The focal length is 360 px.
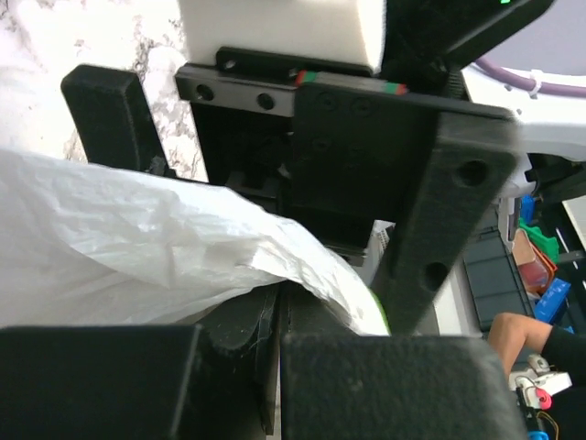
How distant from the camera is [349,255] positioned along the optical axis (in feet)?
0.54

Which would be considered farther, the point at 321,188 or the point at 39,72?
the point at 39,72

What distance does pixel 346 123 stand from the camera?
104 mm

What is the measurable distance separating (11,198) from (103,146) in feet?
0.10

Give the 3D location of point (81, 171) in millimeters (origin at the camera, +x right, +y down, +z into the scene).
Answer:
(-61, -15, 102)

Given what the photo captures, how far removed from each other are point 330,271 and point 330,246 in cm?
6.8

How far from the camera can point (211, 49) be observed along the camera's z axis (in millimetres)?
110

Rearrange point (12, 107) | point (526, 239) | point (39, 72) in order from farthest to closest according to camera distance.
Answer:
point (526, 239), point (39, 72), point (12, 107)

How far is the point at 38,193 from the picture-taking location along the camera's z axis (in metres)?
0.10

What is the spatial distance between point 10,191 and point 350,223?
0.12 meters

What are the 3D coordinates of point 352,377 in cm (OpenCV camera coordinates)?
(0.5, 1.3, 3.1)

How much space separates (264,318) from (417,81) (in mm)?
133

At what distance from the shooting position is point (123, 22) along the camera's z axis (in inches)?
15.45

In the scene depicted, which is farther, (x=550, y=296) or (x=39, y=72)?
(x=550, y=296)

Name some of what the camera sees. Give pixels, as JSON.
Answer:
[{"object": "white film", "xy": [137, 238]}]

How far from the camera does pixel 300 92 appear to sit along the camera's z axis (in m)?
0.10

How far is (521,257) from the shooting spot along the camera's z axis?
209.9cm

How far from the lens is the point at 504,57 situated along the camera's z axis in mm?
455
